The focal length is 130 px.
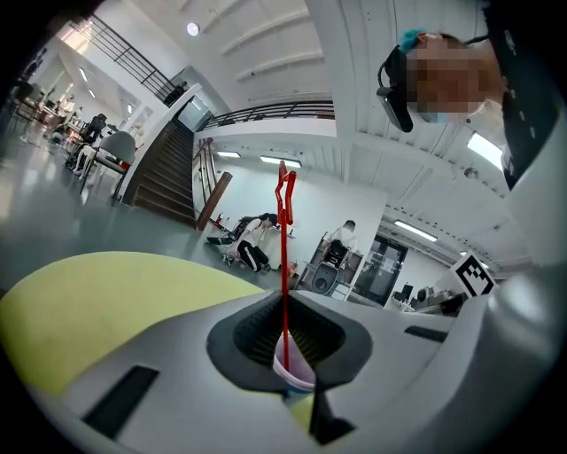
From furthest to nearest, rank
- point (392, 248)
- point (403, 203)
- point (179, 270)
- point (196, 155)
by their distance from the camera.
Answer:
point (392, 248)
point (196, 155)
point (403, 203)
point (179, 270)

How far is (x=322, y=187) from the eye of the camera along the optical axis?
115.24 inches

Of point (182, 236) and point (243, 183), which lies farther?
point (243, 183)

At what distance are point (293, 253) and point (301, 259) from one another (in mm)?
215

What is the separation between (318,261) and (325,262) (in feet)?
1.451

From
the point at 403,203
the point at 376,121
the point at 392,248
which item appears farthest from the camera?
the point at 392,248

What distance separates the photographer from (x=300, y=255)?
2.671 meters

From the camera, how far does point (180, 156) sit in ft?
8.840

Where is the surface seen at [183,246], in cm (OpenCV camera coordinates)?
(-118.5, 24.5, 137.2)

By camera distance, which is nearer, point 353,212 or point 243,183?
point 353,212

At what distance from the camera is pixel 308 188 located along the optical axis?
3.044 m

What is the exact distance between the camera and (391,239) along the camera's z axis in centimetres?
364.2

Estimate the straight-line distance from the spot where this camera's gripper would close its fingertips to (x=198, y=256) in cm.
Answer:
160.8

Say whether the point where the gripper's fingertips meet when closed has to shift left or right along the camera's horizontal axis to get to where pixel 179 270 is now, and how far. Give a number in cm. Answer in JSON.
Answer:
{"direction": "left", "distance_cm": 26.9}

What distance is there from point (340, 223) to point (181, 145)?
466.8cm

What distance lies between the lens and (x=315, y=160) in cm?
279.0

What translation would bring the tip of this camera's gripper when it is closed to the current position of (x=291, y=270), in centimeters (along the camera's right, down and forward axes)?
(17.1, 81.8, 241.9)

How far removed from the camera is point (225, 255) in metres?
1.646

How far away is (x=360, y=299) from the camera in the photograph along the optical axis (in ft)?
11.620

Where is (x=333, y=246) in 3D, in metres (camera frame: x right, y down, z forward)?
(0.782, 0.329, 1.961)

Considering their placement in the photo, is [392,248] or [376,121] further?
[392,248]

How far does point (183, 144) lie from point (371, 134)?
471.4 centimetres

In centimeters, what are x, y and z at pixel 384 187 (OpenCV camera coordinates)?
(212.9, -79.6, 232.2)

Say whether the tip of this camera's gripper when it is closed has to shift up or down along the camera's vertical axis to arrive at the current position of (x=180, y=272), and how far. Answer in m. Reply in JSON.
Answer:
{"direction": "down", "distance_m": 0.064}

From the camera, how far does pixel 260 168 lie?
151.09 inches

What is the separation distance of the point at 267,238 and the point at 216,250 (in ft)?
3.783

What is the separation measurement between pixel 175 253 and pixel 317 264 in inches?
86.32
